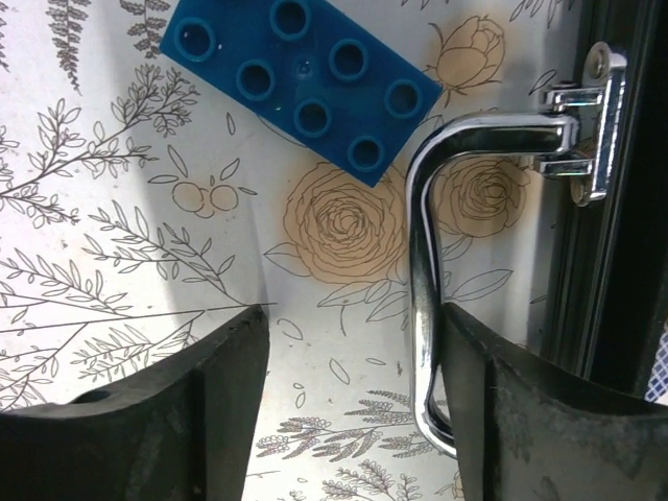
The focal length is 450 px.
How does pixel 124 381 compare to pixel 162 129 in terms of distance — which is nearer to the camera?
pixel 124 381

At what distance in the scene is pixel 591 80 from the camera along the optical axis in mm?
88

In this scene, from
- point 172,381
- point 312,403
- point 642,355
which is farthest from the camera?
point 312,403

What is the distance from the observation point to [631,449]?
4.5cm

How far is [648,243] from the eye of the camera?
92 millimetres

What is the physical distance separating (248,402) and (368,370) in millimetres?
55

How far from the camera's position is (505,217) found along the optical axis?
0.137m

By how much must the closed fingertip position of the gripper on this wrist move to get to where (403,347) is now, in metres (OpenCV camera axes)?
(0.019, 0.014, 0.008)

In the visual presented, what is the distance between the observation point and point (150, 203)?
0.448 feet

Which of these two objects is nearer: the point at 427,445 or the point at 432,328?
the point at 432,328

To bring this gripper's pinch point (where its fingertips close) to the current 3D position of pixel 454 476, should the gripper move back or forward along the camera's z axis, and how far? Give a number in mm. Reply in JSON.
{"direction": "forward", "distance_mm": 36}

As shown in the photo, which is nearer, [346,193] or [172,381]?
[172,381]

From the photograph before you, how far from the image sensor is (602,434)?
4.6 centimetres

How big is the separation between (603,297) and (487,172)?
49 millimetres

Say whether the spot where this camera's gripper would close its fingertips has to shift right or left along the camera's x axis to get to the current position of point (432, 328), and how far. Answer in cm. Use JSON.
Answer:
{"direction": "right", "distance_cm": 2.3}

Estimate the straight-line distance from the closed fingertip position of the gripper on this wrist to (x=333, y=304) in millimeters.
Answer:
6

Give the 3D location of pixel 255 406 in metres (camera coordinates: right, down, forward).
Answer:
(-0.022, 0.044, 0.126)

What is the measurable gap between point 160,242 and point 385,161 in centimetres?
7.4

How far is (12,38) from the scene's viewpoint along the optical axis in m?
0.118

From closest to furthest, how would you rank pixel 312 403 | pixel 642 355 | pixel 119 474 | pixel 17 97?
pixel 119 474 → pixel 642 355 → pixel 17 97 → pixel 312 403

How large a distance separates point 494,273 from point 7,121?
14.9 cm

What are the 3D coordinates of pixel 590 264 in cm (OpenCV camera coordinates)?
(5.8, 0.3, 10.0)

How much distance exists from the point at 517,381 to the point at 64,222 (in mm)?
133

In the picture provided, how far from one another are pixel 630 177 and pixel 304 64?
0.077m

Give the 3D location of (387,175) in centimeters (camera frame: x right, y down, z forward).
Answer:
(1.6, -2.2, 13.2)

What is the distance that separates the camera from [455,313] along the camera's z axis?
126mm

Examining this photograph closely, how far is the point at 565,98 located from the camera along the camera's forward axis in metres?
0.091
